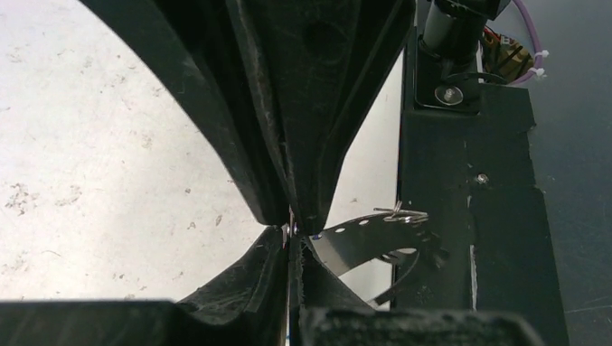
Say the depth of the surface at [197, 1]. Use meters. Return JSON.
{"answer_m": 0.076}
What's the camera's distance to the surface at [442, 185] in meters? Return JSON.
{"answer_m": 0.373}
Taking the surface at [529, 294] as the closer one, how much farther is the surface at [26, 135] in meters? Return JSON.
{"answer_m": 0.088}
